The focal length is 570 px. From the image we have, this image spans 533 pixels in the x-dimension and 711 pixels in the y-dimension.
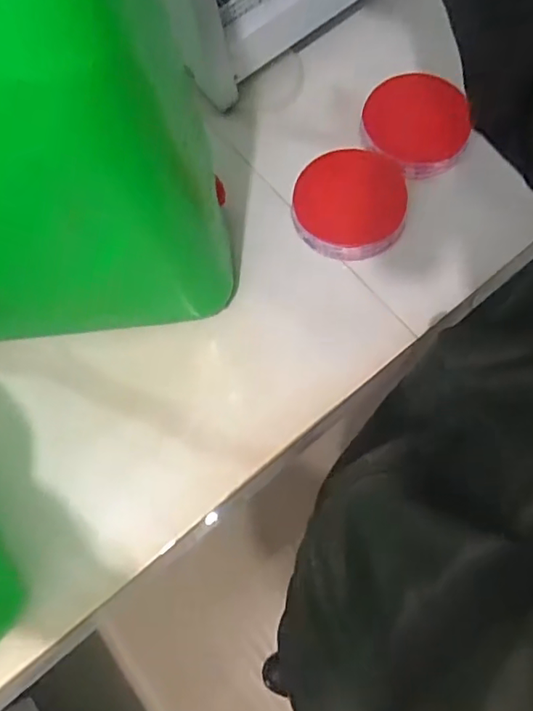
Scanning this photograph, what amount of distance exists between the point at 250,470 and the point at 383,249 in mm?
260

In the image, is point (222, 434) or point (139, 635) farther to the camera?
point (139, 635)

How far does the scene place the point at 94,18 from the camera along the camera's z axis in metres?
0.267

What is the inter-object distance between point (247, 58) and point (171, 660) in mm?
1247

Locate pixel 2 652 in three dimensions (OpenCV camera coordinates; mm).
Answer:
(-225, 253, 512)

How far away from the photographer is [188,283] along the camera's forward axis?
1.705ft

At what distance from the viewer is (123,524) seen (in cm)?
54.0

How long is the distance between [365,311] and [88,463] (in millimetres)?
310

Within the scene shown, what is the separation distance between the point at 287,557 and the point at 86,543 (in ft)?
3.189

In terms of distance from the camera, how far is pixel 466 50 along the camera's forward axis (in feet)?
1.205

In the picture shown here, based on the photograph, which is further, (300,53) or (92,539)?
(300,53)

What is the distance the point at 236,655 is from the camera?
4.506 feet

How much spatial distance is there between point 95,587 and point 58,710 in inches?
35.87

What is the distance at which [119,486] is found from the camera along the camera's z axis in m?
0.551

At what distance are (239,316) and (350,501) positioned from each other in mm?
266

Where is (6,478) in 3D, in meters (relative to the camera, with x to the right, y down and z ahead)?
(-0.245, 0.116, 0.559)

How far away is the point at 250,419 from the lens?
0.559m

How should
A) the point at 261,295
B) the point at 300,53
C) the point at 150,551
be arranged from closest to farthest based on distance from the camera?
the point at 150,551 → the point at 261,295 → the point at 300,53

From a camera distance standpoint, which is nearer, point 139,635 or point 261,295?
point 261,295

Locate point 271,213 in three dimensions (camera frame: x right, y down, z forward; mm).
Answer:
(6, -152, 608)

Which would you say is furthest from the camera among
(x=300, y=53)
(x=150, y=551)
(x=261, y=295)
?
(x=300, y=53)

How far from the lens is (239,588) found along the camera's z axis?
139.4 centimetres

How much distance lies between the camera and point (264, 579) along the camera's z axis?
141.2 centimetres
